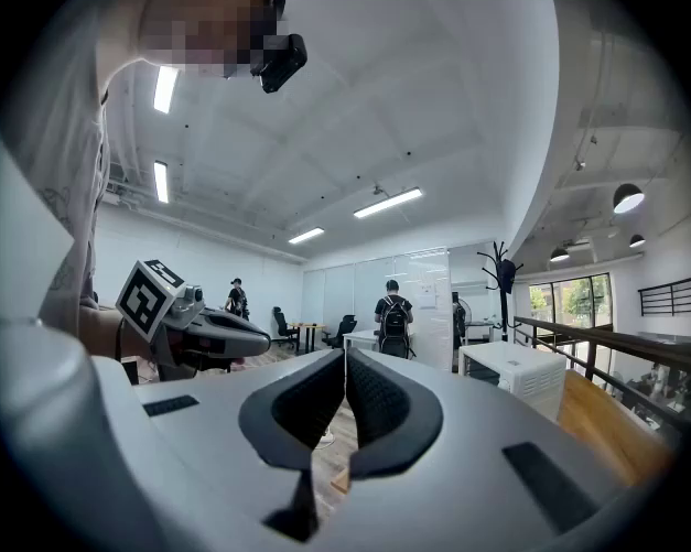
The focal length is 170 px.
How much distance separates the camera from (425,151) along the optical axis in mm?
2185

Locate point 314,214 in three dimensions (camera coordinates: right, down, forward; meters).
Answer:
(-0.797, -1.584, 4.054)

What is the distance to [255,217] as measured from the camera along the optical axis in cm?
431.7

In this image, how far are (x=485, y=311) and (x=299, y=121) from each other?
20.918ft

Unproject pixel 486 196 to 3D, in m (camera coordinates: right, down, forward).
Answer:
(2.749, -1.529, 2.429)

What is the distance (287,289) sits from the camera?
511.9cm

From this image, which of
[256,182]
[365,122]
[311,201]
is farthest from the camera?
[311,201]

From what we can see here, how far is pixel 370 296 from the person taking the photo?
147.80 inches

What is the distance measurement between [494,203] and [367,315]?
11.617 feet

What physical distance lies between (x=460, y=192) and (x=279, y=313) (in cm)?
545.9

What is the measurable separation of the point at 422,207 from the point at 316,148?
2.431m

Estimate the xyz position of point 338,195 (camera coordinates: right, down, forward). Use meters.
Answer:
(-0.152, -1.797, 3.461)

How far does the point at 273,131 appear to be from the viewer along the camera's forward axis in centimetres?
197.1

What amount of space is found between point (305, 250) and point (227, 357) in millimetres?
5571

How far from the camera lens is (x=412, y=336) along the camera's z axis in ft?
9.762

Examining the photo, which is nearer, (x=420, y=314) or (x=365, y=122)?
(x=365, y=122)

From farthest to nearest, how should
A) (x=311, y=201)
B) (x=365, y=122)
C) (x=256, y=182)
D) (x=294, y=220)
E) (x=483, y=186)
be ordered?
(x=294, y=220)
(x=311, y=201)
(x=256, y=182)
(x=483, y=186)
(x=365, y=122)

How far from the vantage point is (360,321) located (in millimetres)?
3800

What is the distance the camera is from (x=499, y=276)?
102.7cm

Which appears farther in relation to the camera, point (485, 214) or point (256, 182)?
point (256, 182)

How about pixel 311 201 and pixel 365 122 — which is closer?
pixel 365 122

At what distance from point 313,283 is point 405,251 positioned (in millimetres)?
2945

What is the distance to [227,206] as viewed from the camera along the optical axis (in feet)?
12.259
